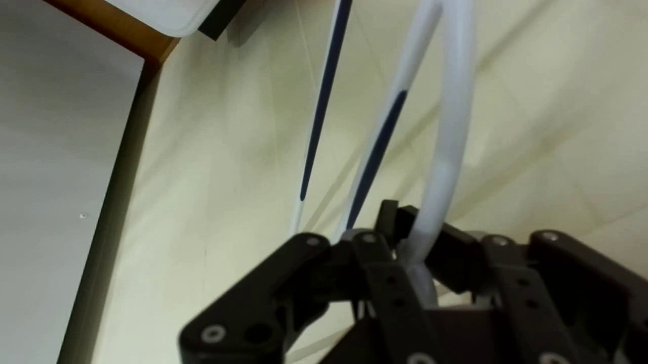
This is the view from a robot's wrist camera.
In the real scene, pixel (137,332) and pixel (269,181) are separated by 0.35 m, point to point.
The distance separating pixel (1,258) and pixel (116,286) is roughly 0.19 m.
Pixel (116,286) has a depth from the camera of 0.75 m.
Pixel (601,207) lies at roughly 0.20 m from the camera.
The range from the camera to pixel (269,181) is 0.46 m.
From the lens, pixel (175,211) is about 0.66 m away.
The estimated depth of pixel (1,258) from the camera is 0.65 m.
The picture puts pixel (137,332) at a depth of 0.59 m.
